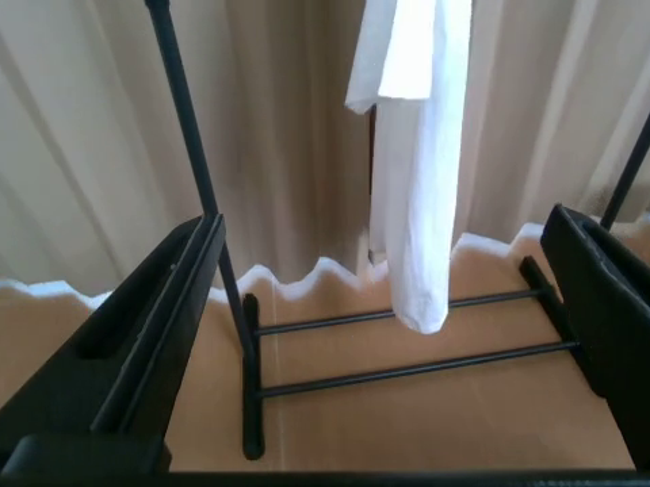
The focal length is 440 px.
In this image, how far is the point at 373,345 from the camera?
1063 mm

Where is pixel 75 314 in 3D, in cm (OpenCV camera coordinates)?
(-66.6, 19.0, 121.9)

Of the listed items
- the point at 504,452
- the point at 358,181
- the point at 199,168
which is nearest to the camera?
the point at 199,168

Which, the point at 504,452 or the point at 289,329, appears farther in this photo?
the point at 289,329

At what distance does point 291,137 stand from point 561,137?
27.44 inches

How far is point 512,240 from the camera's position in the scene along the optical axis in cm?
125.5

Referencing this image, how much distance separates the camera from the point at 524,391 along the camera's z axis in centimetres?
94.6

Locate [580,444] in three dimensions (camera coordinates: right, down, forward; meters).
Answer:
(0.511, 0.403, 0.853)

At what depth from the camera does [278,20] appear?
824mm

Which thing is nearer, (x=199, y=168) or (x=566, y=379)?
(x=199, y=168)

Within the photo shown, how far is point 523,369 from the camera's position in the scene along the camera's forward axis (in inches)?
38.79

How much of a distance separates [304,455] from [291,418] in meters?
0.083

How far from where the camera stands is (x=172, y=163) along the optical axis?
999mm

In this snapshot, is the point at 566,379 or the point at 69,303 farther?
the point at 69,303

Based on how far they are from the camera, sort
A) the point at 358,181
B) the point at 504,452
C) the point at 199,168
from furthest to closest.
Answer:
the point at 358,181 → the point at 504,452 → the point at 199,168

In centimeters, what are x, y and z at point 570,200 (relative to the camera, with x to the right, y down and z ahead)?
(69.6, -12.1, 121.3)

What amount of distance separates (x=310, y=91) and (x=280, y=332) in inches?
22.56

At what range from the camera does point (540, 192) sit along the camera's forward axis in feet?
4.040

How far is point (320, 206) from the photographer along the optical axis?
113.9 centimetres

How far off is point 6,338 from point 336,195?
926 mm

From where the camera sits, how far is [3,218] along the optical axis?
42.98 inches

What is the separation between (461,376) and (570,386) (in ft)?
0.787

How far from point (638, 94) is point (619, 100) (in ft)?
0.144
